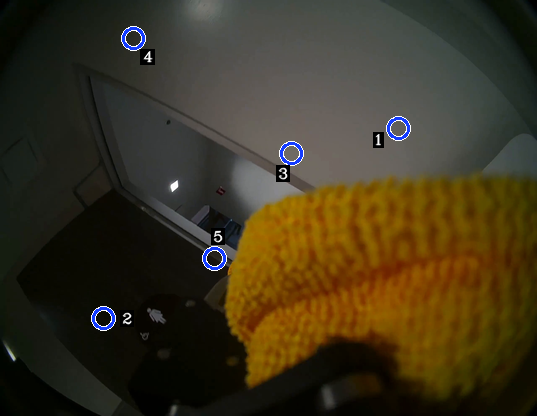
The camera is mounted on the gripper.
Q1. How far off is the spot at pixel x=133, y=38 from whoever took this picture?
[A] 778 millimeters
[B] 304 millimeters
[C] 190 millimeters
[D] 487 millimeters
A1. [D] 487 millimeters

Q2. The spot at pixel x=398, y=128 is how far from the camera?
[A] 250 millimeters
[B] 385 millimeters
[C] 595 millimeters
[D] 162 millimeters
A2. [B] 385 millimeters

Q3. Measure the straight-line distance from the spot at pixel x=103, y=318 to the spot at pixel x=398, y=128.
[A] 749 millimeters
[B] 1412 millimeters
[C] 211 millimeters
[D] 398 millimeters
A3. [B] 1412 millimeters

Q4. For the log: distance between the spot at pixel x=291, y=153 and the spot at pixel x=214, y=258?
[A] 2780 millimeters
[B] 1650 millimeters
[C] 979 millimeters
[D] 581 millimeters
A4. [C] 979 millimeters

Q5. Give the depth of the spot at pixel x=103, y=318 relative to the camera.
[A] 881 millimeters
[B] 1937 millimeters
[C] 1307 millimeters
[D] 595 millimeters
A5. [A] 881 millimeters

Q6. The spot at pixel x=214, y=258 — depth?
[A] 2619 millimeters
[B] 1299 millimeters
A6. [B] 1299 millimeters

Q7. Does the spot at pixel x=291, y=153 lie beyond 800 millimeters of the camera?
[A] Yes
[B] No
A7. [B] No

